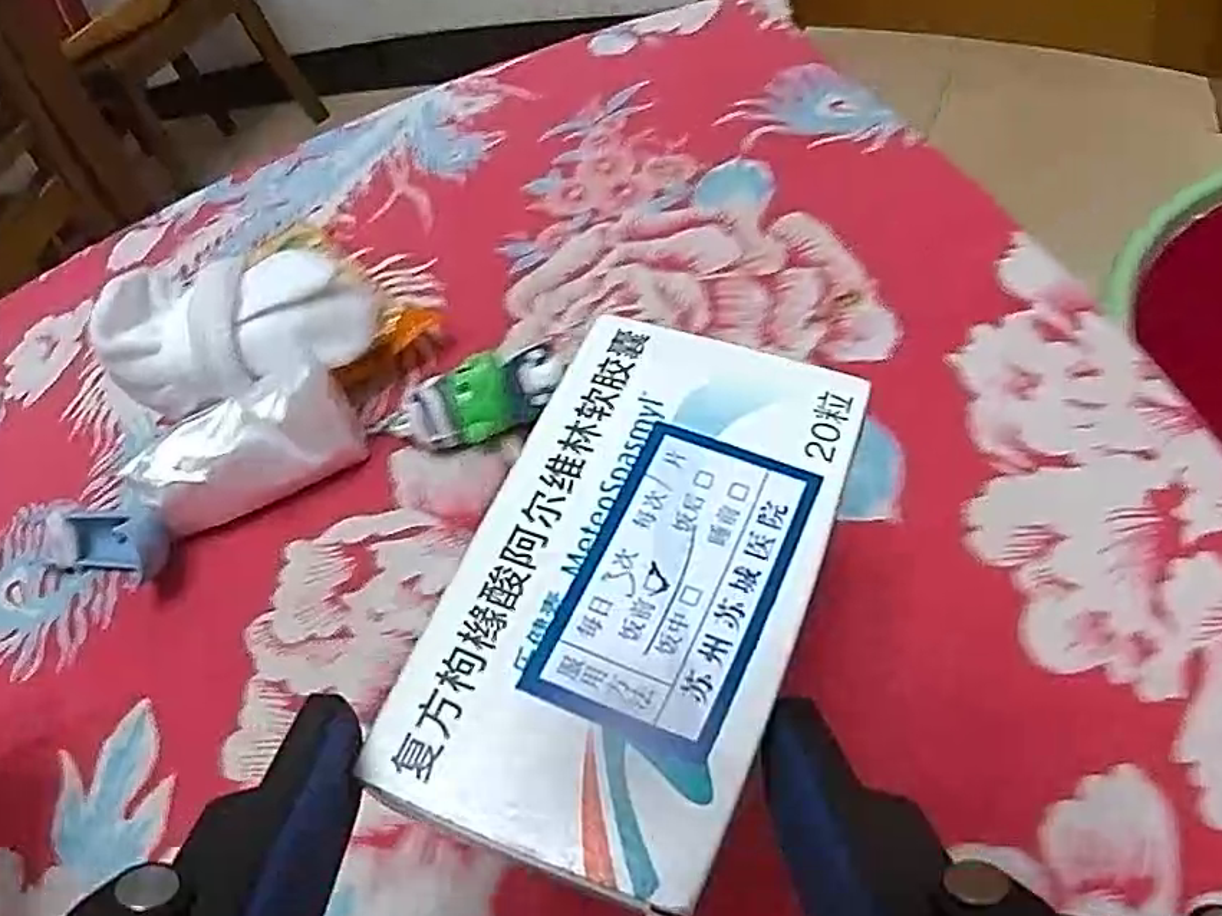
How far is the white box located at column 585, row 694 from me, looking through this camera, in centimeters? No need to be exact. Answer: Around 11 centimeters
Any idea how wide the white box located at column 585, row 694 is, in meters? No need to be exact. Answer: Around 0.05 meters
